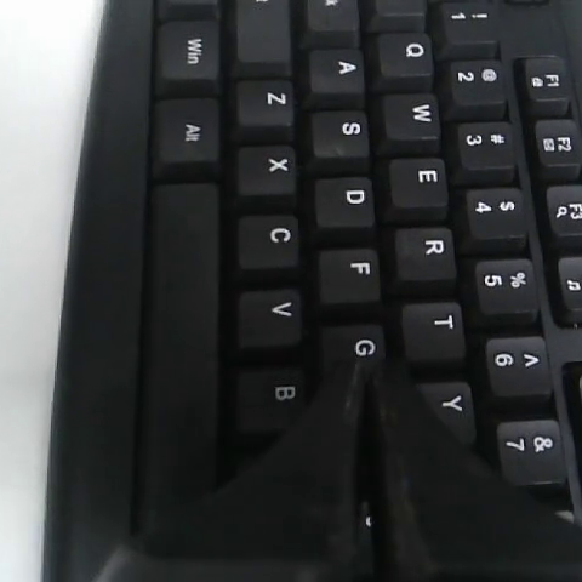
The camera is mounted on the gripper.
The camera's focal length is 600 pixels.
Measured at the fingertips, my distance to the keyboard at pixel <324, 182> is 6.3 cm.
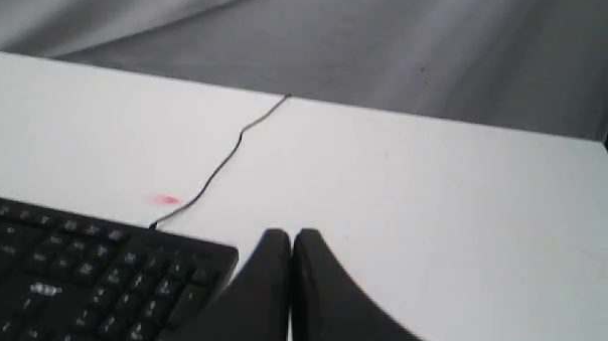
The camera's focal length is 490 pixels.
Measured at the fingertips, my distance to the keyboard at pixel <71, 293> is 25.6 cm.
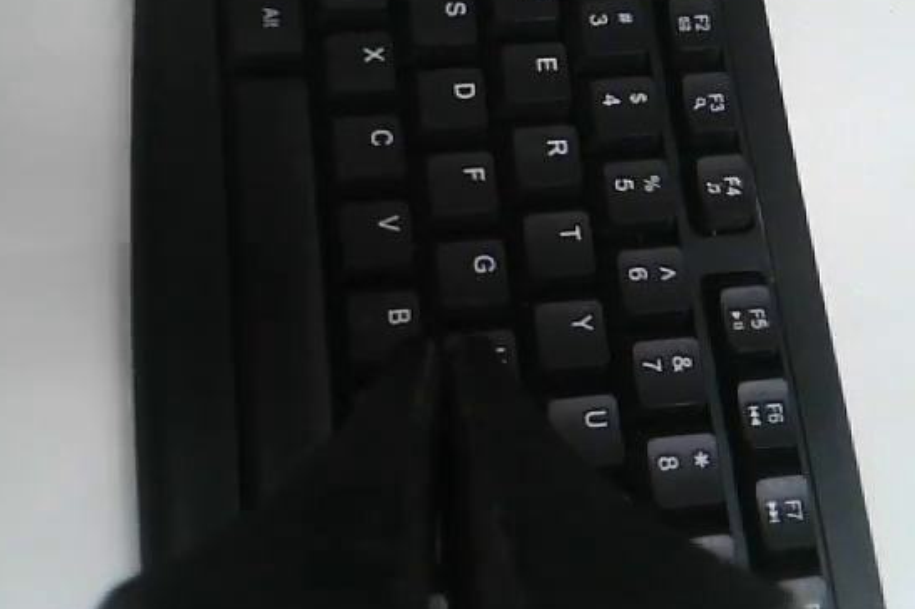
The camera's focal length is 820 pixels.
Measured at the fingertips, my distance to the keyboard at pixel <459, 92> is 8.2 cm.
